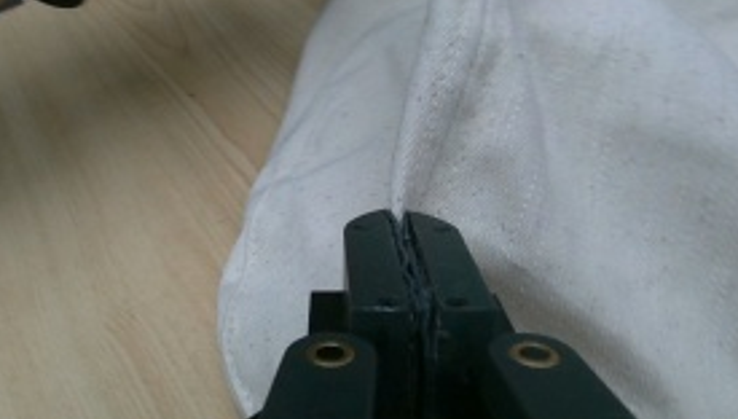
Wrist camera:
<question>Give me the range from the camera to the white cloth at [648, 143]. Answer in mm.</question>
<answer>142</answer>
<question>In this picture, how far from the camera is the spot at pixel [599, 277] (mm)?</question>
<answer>130</answer>
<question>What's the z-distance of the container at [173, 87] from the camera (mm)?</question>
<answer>not in the image</answer>
